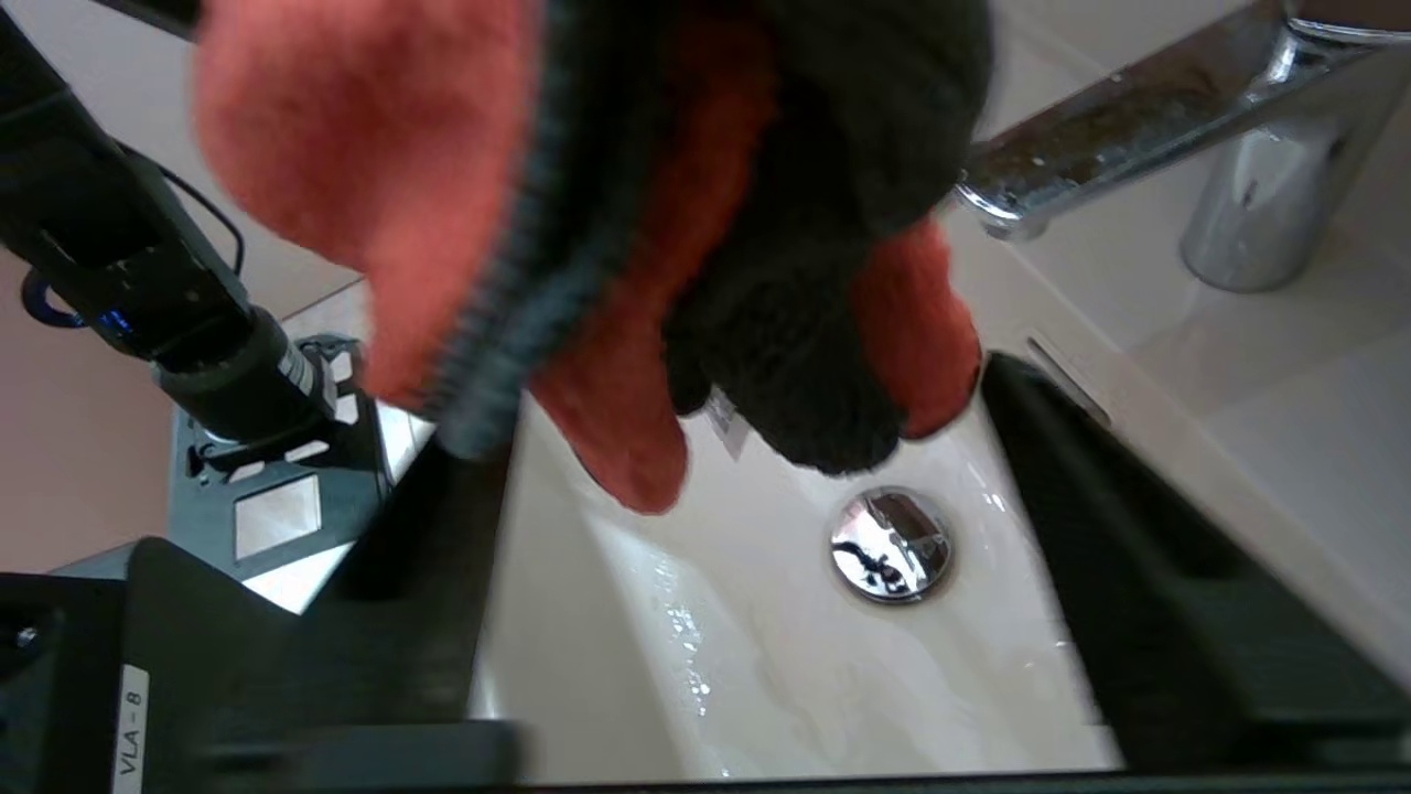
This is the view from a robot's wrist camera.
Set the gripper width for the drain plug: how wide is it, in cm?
7.0

